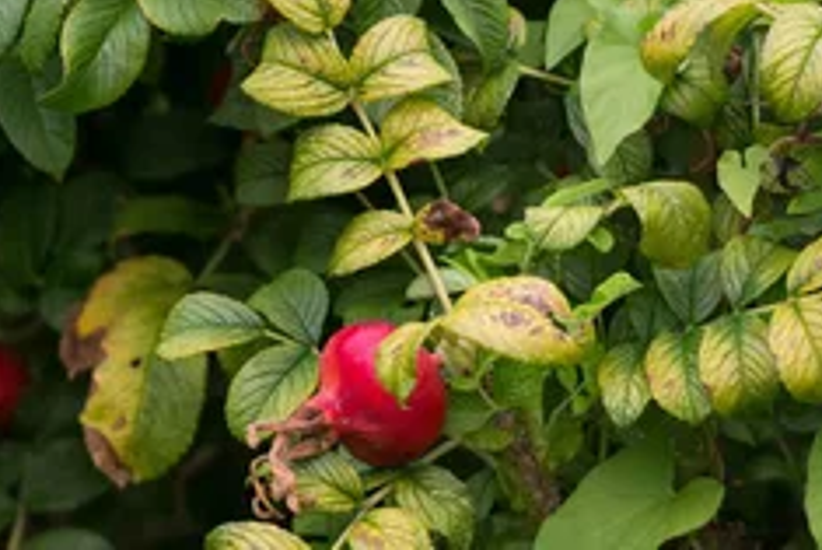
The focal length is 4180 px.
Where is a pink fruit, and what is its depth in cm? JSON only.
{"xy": [376, 401], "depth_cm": 76.3}
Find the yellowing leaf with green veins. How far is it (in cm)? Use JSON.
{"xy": [134, 373], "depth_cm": 85.4}
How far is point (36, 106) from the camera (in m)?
0.843
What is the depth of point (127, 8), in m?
0.805
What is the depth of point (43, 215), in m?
0.900
